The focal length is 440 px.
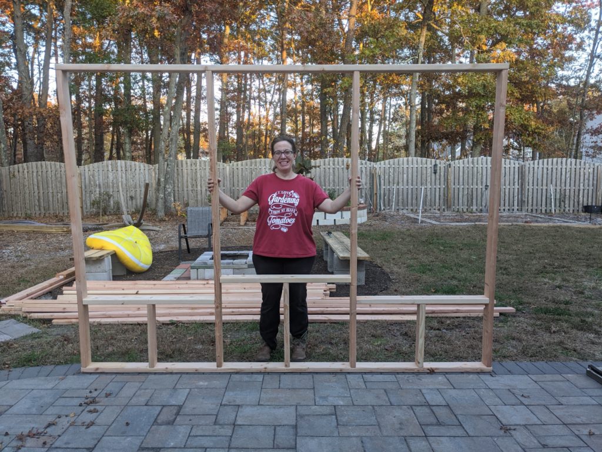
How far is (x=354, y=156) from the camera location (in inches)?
130

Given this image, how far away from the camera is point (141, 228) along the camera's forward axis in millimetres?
11266

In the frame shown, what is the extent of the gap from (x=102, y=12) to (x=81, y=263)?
20579mm

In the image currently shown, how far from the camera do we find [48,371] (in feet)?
11.1

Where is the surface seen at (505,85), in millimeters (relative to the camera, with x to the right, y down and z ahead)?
(1521, -1044, 3242)

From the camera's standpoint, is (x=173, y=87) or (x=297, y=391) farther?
(x=173, y=87)

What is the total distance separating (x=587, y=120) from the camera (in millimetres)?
25109

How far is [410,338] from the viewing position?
4129 millimetres

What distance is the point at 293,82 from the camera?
83.4 feet

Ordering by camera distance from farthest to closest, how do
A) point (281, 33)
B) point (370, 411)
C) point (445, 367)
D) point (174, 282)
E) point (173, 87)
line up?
point (281, 33)
point (173, 87)
point (174, 282)
point (445, 367)
point (370, 411)

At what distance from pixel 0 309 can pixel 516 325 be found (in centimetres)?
547

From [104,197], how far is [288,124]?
20092mm

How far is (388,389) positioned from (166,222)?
1123cm

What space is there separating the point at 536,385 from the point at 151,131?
28.5m

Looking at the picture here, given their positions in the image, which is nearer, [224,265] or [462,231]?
[224,265]

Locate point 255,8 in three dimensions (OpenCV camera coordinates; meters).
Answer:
(-1.94, -9.27, 18.59)

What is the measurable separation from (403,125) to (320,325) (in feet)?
112

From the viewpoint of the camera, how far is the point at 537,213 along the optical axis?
1552 centimetres

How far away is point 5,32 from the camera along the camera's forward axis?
20094 mm

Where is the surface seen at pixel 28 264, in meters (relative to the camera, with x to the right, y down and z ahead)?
(-4.59, 0.65, 7.34)

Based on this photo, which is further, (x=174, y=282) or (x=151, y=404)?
(x=174, y=282)

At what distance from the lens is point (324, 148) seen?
25297mm

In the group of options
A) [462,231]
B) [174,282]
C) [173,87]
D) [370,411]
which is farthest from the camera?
[173,87]
